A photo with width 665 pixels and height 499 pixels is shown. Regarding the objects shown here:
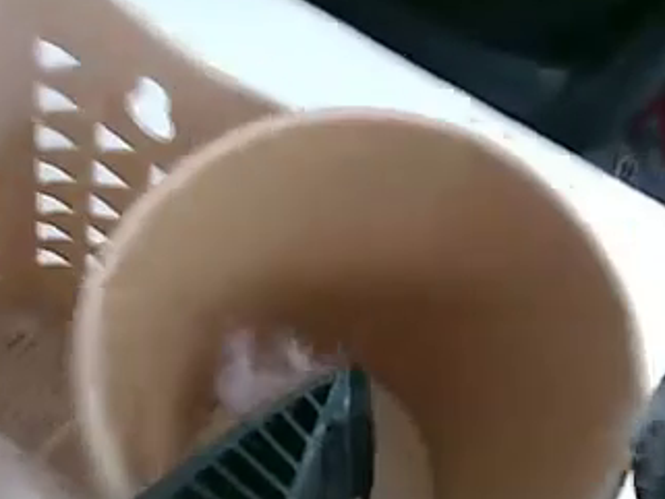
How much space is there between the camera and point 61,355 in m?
0.32

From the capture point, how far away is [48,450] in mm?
312

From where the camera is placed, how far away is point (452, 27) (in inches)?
23.66

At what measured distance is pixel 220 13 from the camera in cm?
41.9

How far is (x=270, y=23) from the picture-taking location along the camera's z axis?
1.388 feet

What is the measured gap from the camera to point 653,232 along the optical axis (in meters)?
0.41

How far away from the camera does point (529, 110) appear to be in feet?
2.07

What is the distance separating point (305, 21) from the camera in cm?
42.9

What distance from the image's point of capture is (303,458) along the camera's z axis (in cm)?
11.3
